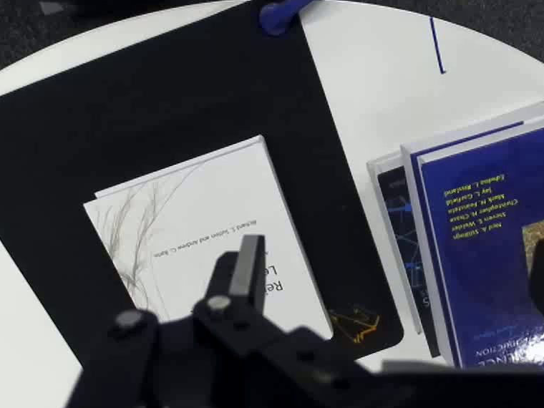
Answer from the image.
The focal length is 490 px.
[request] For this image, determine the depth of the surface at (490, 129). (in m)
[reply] 0.435 m
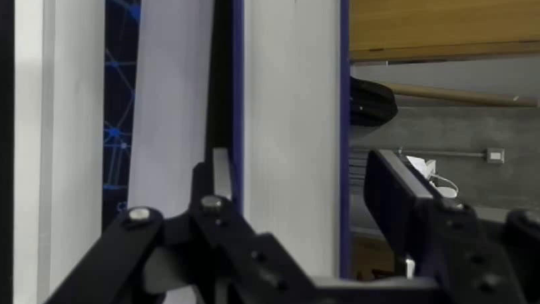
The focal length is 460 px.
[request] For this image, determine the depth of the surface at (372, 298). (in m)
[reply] 0.097 m
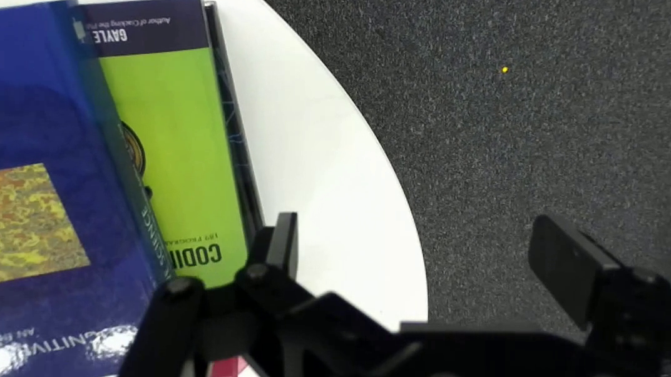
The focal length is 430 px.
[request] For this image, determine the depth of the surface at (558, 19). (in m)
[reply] 1.175 m
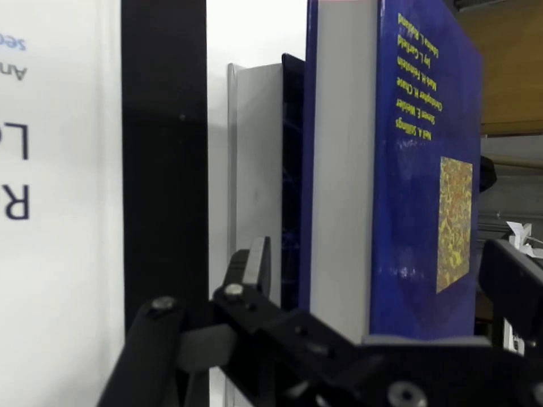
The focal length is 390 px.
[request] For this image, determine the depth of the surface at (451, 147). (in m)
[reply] 0.214 m
